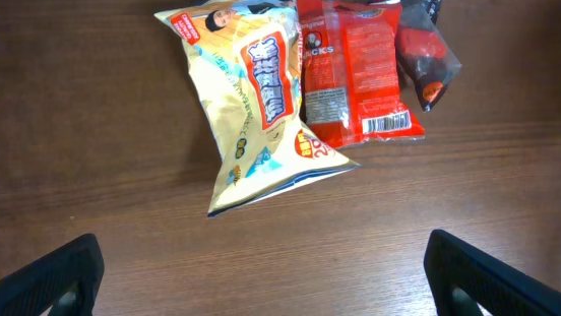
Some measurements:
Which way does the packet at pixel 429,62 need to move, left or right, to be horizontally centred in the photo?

left

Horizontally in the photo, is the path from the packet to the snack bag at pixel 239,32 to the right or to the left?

left

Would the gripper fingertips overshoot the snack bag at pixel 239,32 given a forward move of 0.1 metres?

No.

